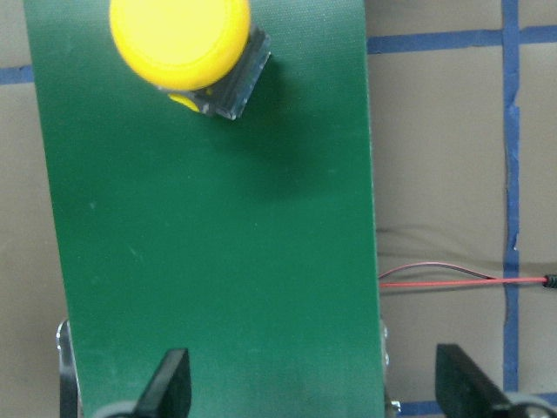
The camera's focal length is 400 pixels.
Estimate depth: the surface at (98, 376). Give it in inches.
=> About 7.8 inches from the camera.
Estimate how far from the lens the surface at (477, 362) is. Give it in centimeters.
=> I'd say 27.0 centimeters.
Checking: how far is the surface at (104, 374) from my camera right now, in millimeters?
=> I'd say 199 millimeters.
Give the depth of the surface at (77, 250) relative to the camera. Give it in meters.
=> Roughly 0.190 meters.
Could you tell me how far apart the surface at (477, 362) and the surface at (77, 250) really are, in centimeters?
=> About 25.5 centimeters, straight-line.
